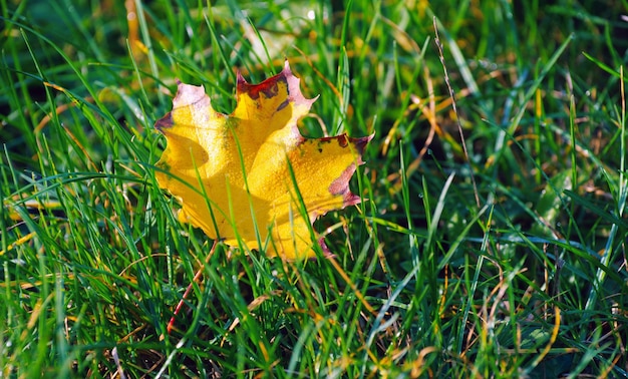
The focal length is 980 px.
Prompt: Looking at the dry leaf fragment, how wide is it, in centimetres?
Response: 9.0cm.

